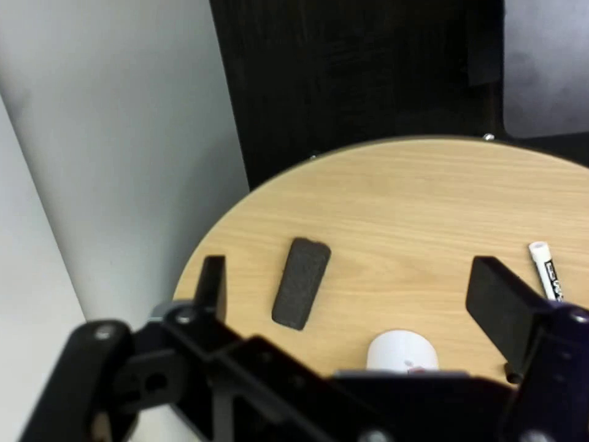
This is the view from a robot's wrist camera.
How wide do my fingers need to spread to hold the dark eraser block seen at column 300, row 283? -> 0.049m
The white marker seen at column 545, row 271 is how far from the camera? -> 0.511m
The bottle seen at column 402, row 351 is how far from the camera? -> 0.562m
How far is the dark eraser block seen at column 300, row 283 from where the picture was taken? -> 0.579m
